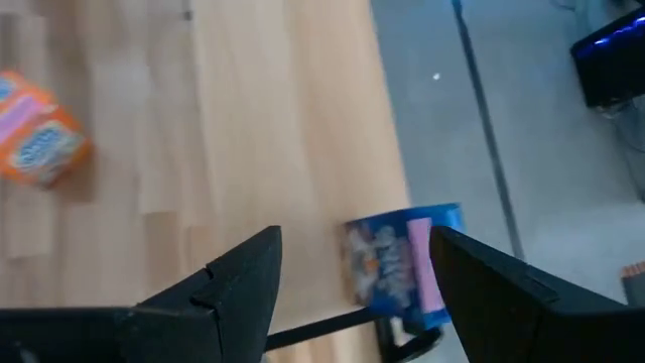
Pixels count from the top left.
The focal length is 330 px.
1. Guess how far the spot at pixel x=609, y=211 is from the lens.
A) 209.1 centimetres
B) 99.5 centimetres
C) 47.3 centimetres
A
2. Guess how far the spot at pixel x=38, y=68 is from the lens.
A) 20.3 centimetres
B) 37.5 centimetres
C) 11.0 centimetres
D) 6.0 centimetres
B
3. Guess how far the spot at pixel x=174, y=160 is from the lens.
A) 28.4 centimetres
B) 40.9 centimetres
B
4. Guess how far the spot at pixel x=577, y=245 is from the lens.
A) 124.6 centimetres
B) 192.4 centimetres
B
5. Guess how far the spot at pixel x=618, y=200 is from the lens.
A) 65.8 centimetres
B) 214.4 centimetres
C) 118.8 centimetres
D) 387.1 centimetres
B
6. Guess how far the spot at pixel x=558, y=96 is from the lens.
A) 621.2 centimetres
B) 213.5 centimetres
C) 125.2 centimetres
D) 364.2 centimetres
B
